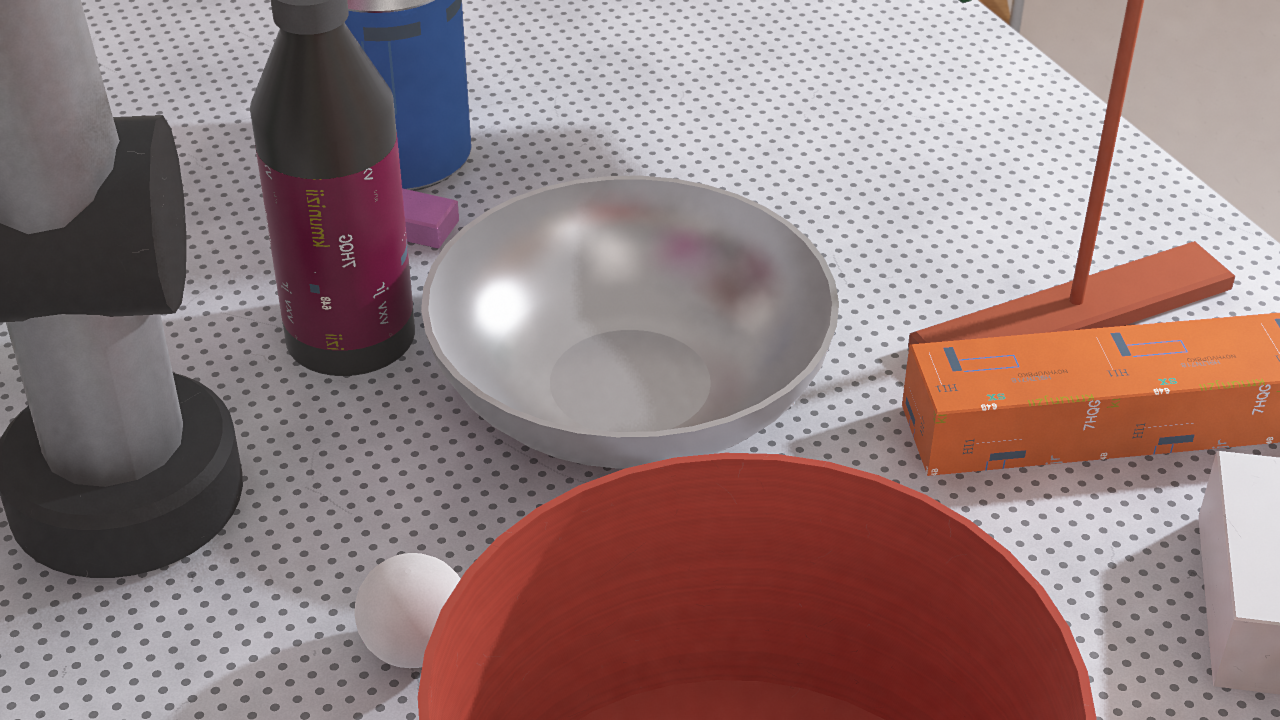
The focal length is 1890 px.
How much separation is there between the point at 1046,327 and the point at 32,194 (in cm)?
44.4

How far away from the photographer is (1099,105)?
1.011m

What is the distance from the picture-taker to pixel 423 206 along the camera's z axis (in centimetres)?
91.4

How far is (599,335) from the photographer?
0.857m

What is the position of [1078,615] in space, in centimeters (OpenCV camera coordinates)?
(17.1, 9.9, 73.5)

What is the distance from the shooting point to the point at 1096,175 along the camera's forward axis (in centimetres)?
81.7

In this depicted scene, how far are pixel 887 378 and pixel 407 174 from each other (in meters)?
0.264

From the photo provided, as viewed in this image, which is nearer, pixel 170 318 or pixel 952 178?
pixel 170 318

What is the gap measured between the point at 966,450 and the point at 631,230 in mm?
192

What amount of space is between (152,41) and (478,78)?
0.188 m

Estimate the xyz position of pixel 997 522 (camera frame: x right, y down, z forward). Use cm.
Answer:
(14.6, 6.7, 77.4)

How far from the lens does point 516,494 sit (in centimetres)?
78.5

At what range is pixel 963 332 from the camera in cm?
84.7

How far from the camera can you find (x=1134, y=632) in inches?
28.69

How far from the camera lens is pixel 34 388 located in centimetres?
71.2

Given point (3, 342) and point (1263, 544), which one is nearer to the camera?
point (1263, 544)

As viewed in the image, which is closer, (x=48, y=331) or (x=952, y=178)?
(x=48, y=331)
